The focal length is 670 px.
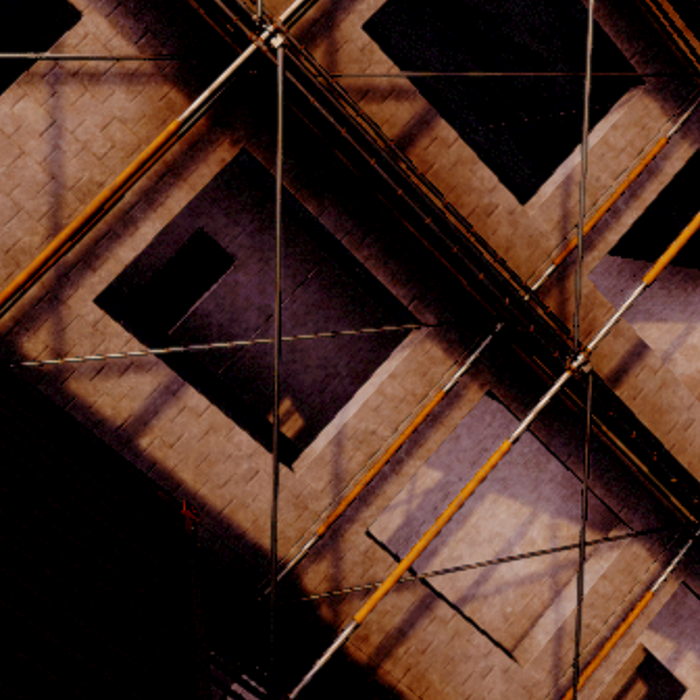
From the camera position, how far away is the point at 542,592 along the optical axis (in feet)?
33.4

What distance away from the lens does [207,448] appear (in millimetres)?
7368

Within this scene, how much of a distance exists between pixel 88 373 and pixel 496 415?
8.77m

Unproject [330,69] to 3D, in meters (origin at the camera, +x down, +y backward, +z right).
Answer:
(-3.00, -6.69, -0.21)

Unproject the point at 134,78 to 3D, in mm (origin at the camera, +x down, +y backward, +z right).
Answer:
(-2715, -6222, -2149)

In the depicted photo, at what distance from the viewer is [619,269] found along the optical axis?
13643mm

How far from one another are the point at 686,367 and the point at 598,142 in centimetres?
465

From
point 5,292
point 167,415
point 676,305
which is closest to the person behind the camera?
point 5,292

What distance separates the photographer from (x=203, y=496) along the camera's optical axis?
749 cm

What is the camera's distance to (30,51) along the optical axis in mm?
12649

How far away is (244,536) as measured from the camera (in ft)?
25.4

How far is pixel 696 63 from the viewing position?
7.82 meters

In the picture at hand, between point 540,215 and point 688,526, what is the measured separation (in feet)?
14.8

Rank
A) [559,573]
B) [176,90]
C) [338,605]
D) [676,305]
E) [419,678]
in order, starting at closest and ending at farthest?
[176,90] < [338,605] < [419,678] < [559,573] < [676,305]

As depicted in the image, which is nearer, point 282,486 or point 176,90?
point 176,90

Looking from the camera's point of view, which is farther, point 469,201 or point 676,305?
point 676,305

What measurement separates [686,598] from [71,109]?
13.0m

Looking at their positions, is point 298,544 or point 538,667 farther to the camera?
point 538,667

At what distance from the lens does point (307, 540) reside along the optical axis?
26.1ft

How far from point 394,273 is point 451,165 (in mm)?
1383

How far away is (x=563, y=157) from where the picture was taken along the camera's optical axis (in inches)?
470

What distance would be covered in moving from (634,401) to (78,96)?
24.3 ft

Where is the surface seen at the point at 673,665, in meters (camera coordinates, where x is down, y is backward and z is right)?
(5.20, -12.60, 5.51)
